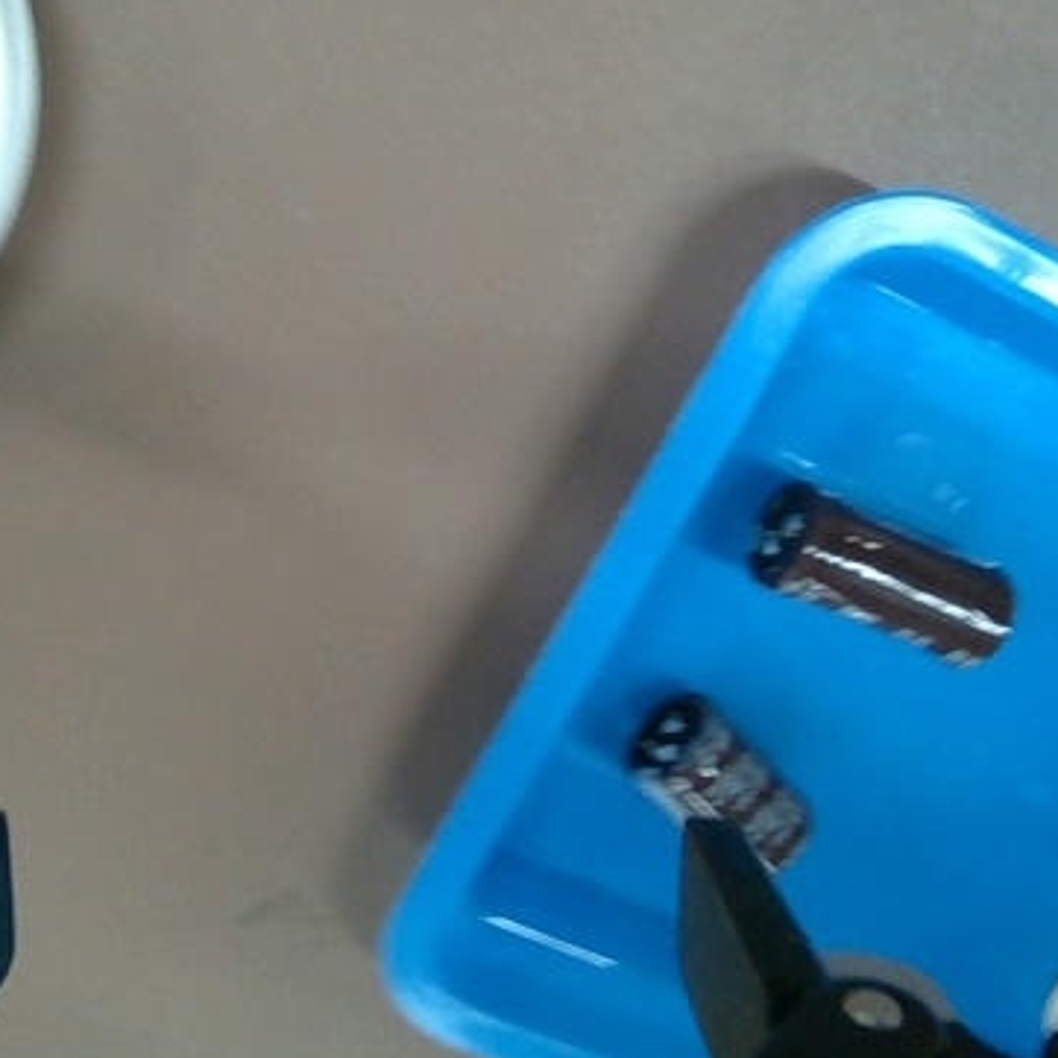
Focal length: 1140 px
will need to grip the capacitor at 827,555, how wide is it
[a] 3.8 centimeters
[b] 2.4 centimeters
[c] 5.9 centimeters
[b]
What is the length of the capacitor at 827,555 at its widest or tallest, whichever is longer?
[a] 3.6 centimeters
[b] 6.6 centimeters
[b]
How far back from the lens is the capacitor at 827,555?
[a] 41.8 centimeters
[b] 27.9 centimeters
[b]
